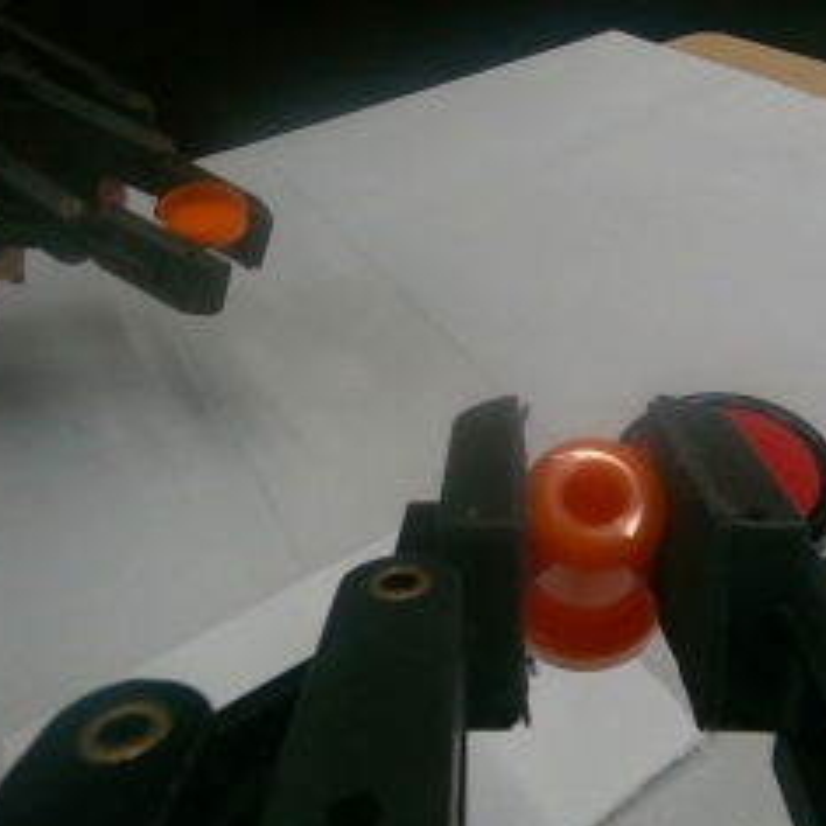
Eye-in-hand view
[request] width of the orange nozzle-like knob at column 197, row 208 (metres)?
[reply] I'd put it at 0.026 metres.
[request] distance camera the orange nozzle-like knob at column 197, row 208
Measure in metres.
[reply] 0.239 metres, roughly.
